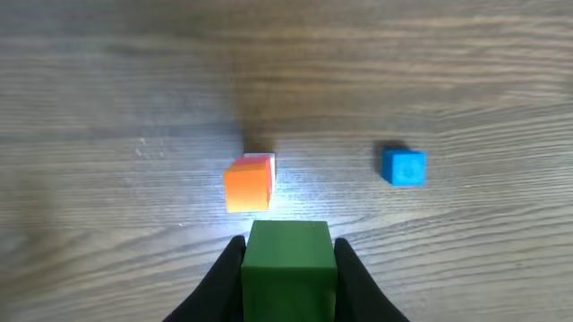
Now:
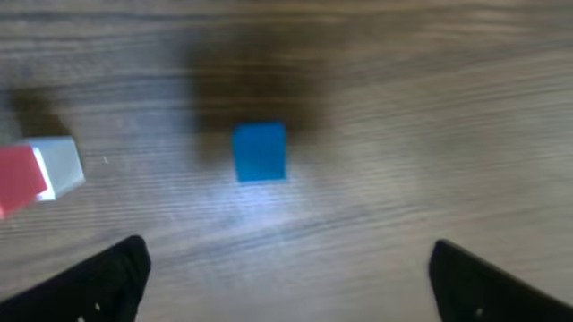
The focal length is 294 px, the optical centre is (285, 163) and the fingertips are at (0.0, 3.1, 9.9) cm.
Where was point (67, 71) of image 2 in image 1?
[282, 111]
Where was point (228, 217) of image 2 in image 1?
[370, 215]
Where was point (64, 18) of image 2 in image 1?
[287, 80]
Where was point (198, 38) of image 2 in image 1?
[365, 94]
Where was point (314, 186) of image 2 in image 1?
[429, 193]
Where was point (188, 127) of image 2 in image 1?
[350, 149]
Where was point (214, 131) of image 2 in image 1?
[367, 152]
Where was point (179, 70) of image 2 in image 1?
[351, 113]
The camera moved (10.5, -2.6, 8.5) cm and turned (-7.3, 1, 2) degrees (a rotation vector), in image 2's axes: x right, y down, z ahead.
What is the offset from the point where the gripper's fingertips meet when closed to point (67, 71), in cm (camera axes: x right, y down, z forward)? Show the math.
Same point in image 1: (282, 111)
Lens distortion: small
Without the rotation = (282, 111) rotated by (7.3, -1, -2) degrees = (274, 71)
Disparity in x = 274 - 67 = 207 px
Pixels from centre = 274 - 285 = -11 px
Depth = (focal length · move right - pixels from centre · move ahead) / disparity = (294 · 10.5 - (-11) · 8.5) / 207 = (3087 - (-93.5)) / 207 = 3180.5 / 207 = 15.4 cm
Right of the camera = (x - centre x) · depth / focal length = (67 - 285) · 15.4 / 294 = -11.4 cm
Down from the camera = (y - centre y) · depth / focal length = (71 - 163) · 15.4 / 294 = -4.8 cm
From the fingertips = (right, down, depth) - fingertips = (-11.4, -4.8, 15.4) - (0.0, 3.1, 9.9) = (-11.4, -7.9, 5.5) cm
Is that point where the fingertips would close? no
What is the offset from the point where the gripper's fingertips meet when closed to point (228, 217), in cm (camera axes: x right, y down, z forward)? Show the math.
Same point in image 1: (370, 215)
Lens distortion: small
Without the rotation = (370, 215) rotated by (7.3, -1, -2) degrees = (364, 174)
Disparity in x = 364 - 228 = 136 px
Pixels from centre = 364 - 285 = 79 px
Depth = (focal length · move right - pixels from centre · move ahead) / disparity = (294 · 10.5 - 79 · 8.5) / 136 = (3087 - 671.5) / 136 = 2415.5 / 136 = 17.8 cm
Right of the camera = (x - centre x) · depth / focal length = (228 - 285) · 17.8 / 294 = -3.5 cm
Down from the camera = (y - centre y) · depth / focal length = (217 - 163) · 17.8 / 294 = 3.3 cm
From the fingertips = (right, down, depth) - fingertips = (-3.5, 3.3, 17.8) - (0.0, 3.1, 9.9) = (-3.5, 0.2, 7.9) cm
Is that point where the fingertips would close? no
